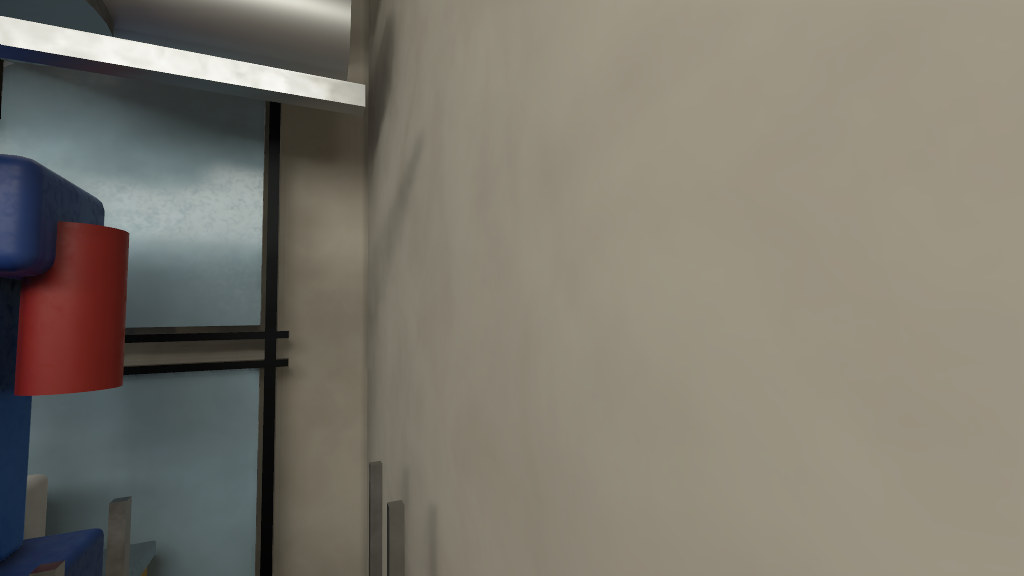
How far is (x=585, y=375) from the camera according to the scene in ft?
1.810

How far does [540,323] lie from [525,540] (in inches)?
13.46

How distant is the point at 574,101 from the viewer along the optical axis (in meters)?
0.582

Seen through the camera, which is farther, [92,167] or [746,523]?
[92,167]

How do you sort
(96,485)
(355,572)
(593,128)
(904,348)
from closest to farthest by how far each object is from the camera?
1. (904,348)
2. (593,128)
3. (96,485)
4. (355,572)

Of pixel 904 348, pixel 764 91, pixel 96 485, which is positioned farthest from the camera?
pixel 96 485

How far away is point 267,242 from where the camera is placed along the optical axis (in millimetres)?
2243

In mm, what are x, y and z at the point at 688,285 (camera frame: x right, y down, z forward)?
(159, -2, 404)

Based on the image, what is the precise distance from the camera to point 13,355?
53.79 inches

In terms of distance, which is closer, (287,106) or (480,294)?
(480,294)

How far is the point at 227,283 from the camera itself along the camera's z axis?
2.195 meters

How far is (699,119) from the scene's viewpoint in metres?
0.395

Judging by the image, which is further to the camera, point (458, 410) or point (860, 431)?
point (458, 410)

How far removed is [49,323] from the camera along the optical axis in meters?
1.289

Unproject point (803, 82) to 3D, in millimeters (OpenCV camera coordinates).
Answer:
(202, -142, 312)

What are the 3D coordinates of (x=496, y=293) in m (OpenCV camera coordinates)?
(-0.028, 0.010, 0.817)

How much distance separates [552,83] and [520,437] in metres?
0.536

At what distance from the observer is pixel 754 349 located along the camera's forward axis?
0.343m

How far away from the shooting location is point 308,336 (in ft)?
8.068

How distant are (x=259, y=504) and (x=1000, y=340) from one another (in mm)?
2807

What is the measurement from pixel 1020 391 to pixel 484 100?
84.5cm

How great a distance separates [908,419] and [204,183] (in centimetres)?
265.4

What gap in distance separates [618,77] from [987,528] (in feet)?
1.522
